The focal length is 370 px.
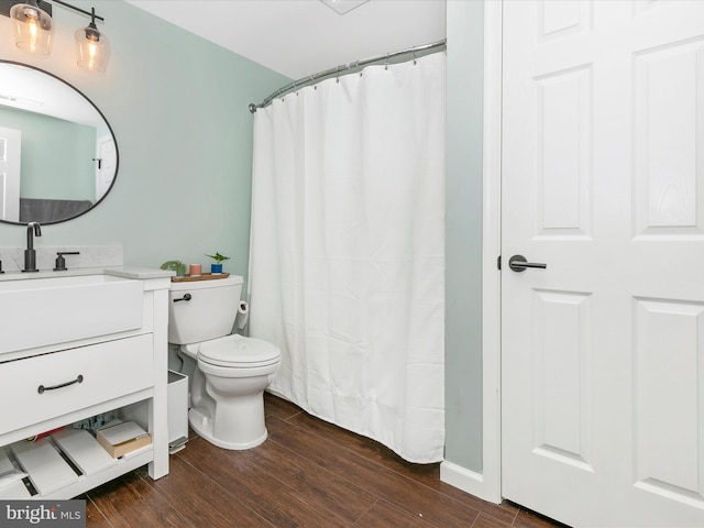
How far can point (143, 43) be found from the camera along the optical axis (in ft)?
6.40

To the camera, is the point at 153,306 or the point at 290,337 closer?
the point at 153,306

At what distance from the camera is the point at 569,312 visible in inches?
50.3

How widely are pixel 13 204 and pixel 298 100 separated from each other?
1.44 m

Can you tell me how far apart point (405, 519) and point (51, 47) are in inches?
96.3

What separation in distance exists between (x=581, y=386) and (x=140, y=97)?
94.0 inches

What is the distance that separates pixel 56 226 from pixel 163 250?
0.48 meters

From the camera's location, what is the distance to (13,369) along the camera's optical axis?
1.15 metres

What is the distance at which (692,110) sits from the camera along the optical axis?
1076 mm

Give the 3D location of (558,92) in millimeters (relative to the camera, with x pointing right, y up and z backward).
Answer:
(712, 590, -1284)

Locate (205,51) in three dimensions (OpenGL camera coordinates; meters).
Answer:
(-0.87, 1.25, -2.19)

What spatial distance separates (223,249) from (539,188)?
5.97 feet

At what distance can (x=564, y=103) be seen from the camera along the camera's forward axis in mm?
1272

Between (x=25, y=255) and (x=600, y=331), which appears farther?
(x=25, y=255)

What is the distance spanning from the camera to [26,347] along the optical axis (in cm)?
117

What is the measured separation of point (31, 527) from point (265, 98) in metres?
2.42

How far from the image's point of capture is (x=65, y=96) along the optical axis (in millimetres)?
1725

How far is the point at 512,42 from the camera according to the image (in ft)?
4.51

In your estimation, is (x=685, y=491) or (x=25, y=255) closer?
(x=685, y=491)

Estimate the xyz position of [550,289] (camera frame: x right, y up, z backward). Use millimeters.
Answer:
(701, -91, -1313)

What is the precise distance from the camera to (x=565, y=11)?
1268 mm

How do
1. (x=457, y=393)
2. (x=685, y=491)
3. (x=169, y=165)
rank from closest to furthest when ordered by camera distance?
(x=685, y=491) < (x=457, y=393) < (x=169, y=165)

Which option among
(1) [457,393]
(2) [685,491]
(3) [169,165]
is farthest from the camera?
(3) [169,165]
